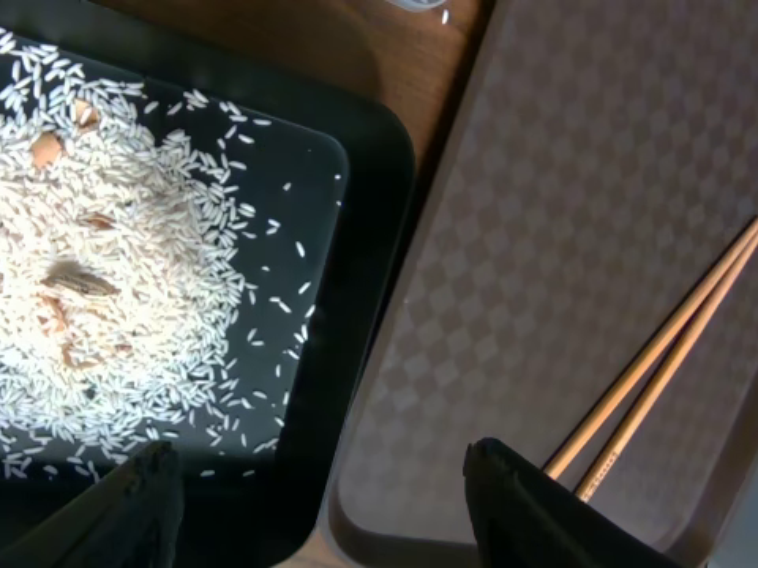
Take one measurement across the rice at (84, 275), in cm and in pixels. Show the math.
Actual span ≈ 14.0 cm
Opposite edges: (25, 77), (131, 429)
Span in pixels = √((131 - 25)² + (429 - 77)²) = 368 px
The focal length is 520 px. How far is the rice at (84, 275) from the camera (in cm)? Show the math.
Distance from the camera = focal length × actual span / span in pixels = 520 × 14.0 / 368 = 19.8 cm
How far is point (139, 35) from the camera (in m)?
0.164
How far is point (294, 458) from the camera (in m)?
0.233
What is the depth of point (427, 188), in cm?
23.5
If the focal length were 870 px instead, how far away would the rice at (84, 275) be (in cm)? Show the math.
Distance from the camera = focal length × actual span / span in pixels = 870 × 14.0 / 368 = 33.1 cm
